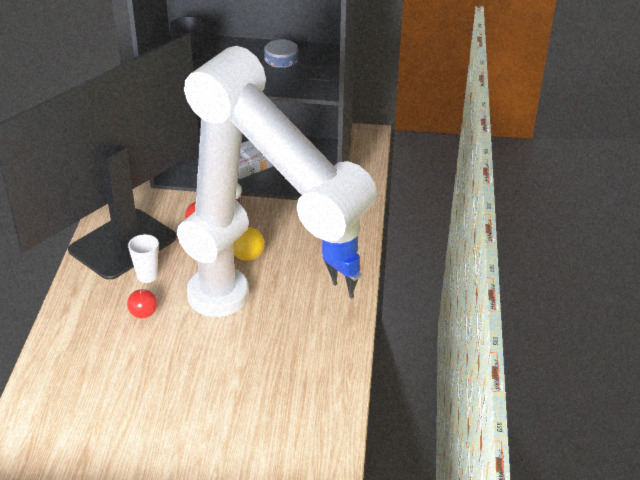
How far apart are the can at <281, 53> and the spot at pixel <300, 467> in real space, point to point?
A) 3 feet B) 28 feet C) 14 feet D) 7 feet
A
How far apart are the spot at pixel <245, 199> and the spot at pixel <542, 430> in real space, point to point? Round it.
4 feet
How far apart are the spot at pixel <113, 215> and the spot at pixel <326, 134> in real space, point to point? Round it.
2 feet
How far apart are the spot at pixel <607, 220> and the cup at <145, 257> in real space, point to point?
A) 20 feet B) 12 feet C) 34 feet D) 7 feet
D
